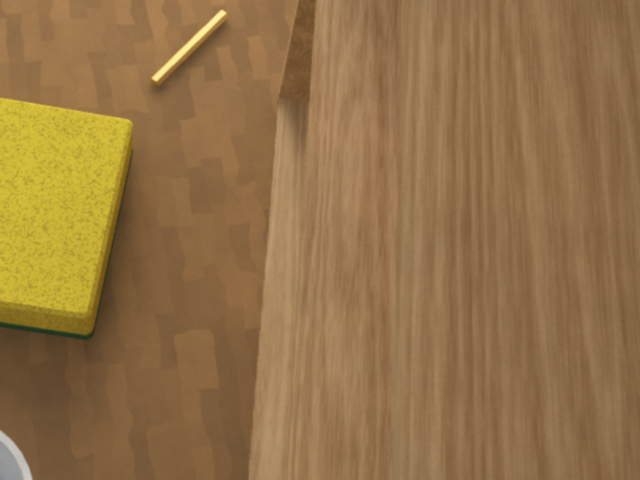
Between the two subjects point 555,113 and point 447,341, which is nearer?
point 447,341

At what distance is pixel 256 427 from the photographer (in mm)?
531

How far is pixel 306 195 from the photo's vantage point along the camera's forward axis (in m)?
0.39

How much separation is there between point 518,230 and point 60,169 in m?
0.39

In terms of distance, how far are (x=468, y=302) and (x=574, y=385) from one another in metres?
0.02

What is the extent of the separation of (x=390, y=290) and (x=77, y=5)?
0.34 metres

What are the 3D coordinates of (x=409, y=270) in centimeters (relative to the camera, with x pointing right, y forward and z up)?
(1.6, 19.1, -0.5)

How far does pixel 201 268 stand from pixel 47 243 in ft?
0.27

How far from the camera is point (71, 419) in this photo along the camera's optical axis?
0.53 metres

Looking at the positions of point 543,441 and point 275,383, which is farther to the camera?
point 275,383

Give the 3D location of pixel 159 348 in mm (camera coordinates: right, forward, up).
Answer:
(-81, 549, -55)

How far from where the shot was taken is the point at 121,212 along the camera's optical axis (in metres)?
0.58

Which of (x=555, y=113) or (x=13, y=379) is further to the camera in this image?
(x=13, y=379)

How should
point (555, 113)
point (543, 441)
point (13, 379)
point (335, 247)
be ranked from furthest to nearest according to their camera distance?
point (13, 379), point (335, 247), point (555, 113), point (543, 441)

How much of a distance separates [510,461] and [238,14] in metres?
0.51

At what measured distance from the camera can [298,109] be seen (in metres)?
0.62

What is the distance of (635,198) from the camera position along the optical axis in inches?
8.07

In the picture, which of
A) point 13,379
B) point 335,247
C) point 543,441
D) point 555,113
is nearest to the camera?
point 543,441

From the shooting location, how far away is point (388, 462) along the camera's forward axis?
1.162ft

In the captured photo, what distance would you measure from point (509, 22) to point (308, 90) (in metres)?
0.40

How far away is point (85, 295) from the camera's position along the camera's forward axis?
522 mm

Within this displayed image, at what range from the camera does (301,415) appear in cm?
35.7

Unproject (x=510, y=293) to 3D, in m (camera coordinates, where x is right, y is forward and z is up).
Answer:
(0.034, 0.192, -0.009)
